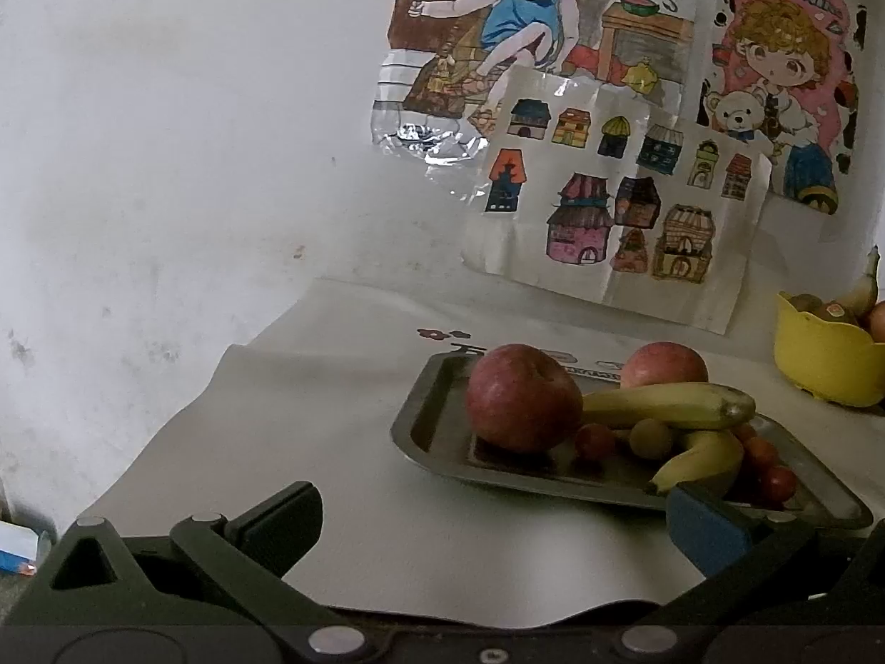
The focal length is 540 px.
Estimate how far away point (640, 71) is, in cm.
58.4
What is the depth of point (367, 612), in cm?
18.5
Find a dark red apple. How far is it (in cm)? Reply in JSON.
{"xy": [522, 402], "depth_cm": 29.7}
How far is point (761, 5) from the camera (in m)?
0.55
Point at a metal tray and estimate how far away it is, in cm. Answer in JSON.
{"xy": [430, 431], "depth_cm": 31.6}
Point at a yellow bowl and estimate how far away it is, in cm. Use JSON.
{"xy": [838, 363], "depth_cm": 52.3}
